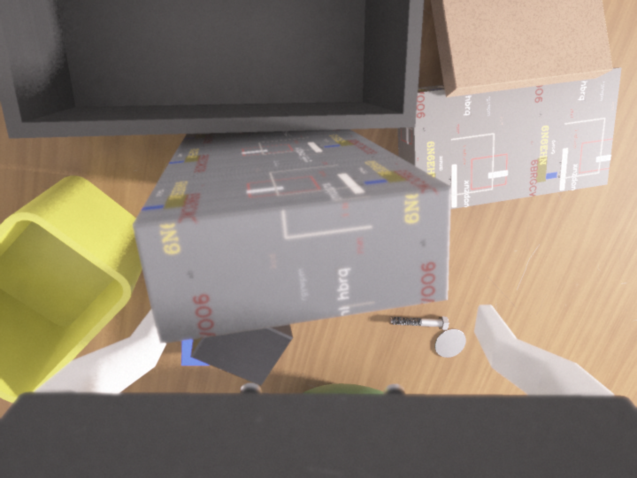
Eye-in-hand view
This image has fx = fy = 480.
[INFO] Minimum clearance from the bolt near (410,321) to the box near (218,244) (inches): 4.6
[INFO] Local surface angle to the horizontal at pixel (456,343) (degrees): 0
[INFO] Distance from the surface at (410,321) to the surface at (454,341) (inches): 1.8
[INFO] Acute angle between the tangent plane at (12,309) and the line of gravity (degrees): 0
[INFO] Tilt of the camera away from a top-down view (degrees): 23
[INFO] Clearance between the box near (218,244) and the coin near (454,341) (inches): 6.1
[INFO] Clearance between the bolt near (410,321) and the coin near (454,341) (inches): 0.2
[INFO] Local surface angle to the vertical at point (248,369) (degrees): 90
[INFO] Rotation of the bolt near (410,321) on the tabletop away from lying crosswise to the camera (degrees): 9
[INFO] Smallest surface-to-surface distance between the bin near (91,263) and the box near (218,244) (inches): 1.6
